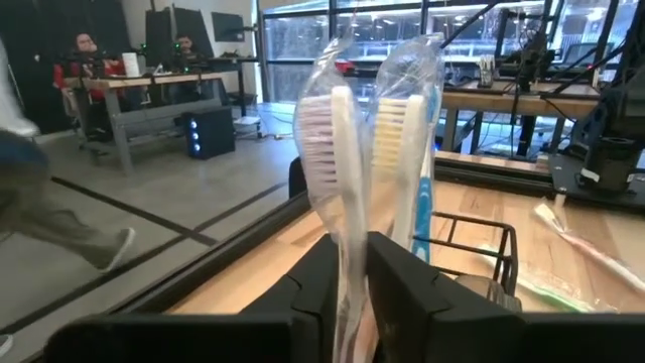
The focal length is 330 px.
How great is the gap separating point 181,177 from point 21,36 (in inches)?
84.97

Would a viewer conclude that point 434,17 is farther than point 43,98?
Yes

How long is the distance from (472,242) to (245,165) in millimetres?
3077

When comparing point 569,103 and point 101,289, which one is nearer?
point 569,103

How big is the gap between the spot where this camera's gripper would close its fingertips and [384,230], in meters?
0.01

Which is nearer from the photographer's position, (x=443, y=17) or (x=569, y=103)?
(x=569, y=103)

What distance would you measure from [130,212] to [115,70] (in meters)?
1.45

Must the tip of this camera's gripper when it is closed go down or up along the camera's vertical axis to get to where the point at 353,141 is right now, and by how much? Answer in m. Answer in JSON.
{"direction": "up", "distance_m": 0.031}

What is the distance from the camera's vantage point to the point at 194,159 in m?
3.47

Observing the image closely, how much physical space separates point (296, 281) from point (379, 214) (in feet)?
0.15

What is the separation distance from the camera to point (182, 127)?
362.2 cm

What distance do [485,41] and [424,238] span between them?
4136 mm

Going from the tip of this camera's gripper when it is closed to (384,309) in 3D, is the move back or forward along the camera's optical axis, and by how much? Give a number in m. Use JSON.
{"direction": "back", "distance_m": 0.025}

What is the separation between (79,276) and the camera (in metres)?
1.68

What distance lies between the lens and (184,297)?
295 mm

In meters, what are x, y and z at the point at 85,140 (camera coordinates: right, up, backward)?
(-2.485, 0.457, -3.352)

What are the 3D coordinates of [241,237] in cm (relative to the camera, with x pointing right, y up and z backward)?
(-9.4, -6.0, -37.0)

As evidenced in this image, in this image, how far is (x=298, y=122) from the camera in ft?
0.33

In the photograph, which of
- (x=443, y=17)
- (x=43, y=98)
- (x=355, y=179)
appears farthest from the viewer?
(x=443, y=17)

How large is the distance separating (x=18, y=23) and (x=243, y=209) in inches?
117.85

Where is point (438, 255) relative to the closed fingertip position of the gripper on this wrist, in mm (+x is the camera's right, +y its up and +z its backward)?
(115, -59, -248)

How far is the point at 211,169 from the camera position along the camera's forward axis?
3.17 m

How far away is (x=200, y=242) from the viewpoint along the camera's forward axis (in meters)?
1.97

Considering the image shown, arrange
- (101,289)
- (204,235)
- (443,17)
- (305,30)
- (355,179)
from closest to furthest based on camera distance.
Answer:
1. (355,179)
2. (101,289)
3. (204,235)
4. (443,17)
5. (305,30)

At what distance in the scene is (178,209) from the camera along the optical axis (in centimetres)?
240.0

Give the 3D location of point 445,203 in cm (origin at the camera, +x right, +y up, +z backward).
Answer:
(17.9, -2.7, -48.2)

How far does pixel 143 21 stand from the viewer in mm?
3590
